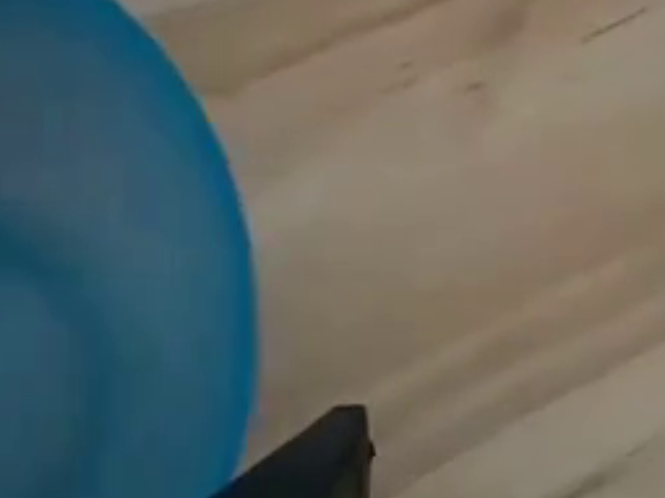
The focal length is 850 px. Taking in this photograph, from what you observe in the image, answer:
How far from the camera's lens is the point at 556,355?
20.9cm

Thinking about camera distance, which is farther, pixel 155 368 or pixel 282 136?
pixel 282 136

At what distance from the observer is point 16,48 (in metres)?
0.197

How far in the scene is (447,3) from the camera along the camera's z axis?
0.807 ft

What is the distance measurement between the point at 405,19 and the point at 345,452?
0.177m

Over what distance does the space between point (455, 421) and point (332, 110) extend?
8.9cm

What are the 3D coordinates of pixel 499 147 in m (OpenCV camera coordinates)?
(0.046, -0.028, 0.230)

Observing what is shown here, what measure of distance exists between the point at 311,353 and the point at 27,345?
0.216 feet

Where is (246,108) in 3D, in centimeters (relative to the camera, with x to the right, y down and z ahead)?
(-2.2, -3.7, 23.3)

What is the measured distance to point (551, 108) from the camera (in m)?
0.235

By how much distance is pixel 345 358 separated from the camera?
0.209 metres

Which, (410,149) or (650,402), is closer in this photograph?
(650,402)

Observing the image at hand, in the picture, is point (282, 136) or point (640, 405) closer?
point (640, 405)

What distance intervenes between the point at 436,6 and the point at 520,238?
0.074m

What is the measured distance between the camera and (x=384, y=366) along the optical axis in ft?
0.683

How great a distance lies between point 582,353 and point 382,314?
5.3cm

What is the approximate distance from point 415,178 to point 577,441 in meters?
0.081

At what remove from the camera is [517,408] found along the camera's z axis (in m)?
0.204

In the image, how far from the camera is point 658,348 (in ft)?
0.690

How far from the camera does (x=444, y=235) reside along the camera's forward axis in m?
0.221

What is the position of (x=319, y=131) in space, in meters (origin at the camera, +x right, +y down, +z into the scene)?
(-0.002, -0.031, 0.231)
